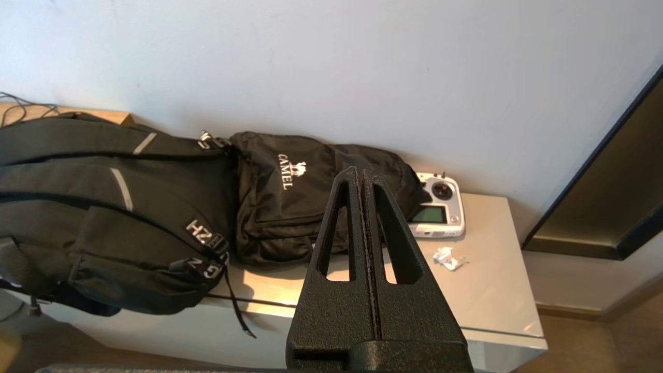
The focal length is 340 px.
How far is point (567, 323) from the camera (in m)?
1.210
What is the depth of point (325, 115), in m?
0.699
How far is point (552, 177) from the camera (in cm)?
75.8
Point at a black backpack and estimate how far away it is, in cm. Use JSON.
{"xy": [118, 192], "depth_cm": 48.4}
